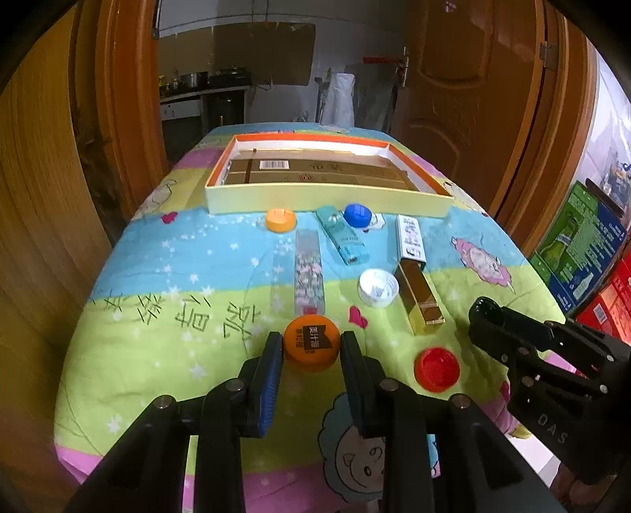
[request] Given the point at 166,247 and the point at 239,207, return the one closer to the camera.
A) the point at 239,207 B) the point at 166,247
[reply] B
[request] hey which is further back, the point at 460,270 or the point at 429,288
A) the point at 429,288 B) the point at 460,270
[reply] B
[request] Q: distance between the point at 239,207 and the point at 460,270?
A) 12.0 cm B) 24.0 cm C) 8.5 cm D) 17.0 cm
[reply] B
[request] Length of the straight line joining the point at 429,288 and the point at 195,126?
A) 709.4 cm B) 373.4 cm C) 196.5 cm
[reply] C
